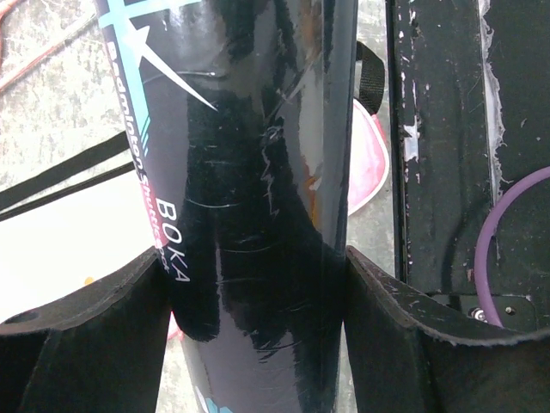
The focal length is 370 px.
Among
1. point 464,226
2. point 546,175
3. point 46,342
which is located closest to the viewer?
point 46,342

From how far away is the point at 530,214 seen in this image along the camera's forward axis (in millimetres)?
262

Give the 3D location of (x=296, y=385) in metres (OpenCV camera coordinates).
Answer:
(0.007, 0.060, 0.123)

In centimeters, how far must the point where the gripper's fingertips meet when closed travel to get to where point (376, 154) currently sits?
16.5

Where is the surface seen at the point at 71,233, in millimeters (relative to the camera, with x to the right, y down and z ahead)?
(-193, 26, 351)

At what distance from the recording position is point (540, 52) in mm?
278

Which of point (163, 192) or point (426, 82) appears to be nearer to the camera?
point (163, 192)

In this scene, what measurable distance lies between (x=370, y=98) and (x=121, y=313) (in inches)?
9.79

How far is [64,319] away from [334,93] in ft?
0.253

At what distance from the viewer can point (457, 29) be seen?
29.8 cm

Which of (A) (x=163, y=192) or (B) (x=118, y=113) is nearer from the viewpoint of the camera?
(A) (x=163, y=192)

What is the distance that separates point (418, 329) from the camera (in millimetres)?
69

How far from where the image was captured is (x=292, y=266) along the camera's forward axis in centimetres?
10.1

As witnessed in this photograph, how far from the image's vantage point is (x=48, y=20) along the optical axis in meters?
0.417

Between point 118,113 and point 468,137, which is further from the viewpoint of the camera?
point 118,113

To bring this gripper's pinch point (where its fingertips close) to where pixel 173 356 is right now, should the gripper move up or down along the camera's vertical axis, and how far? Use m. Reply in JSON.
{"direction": "down", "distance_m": 0.111}

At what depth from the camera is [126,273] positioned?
110 millimetres

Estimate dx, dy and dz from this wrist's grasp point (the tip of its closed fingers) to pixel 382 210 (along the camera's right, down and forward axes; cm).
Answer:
(9.1, -1.5, 14.5)

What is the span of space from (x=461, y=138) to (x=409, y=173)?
47 millimetres

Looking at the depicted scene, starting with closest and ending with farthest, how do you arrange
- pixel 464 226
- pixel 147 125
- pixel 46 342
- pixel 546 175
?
1. pixel 46 342
2. pixel 147 125
3. pixel 546 175
4. pixel 464 226

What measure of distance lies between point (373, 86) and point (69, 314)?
10.24 inches

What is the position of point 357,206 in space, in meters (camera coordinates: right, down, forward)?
(0.063, 0.000, 0.282)

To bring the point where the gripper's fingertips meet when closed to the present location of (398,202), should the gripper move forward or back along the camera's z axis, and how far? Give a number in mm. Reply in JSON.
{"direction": "forward", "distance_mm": 143}

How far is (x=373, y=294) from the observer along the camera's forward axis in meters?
0.097

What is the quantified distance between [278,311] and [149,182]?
50mm

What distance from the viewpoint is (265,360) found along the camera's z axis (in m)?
0.114
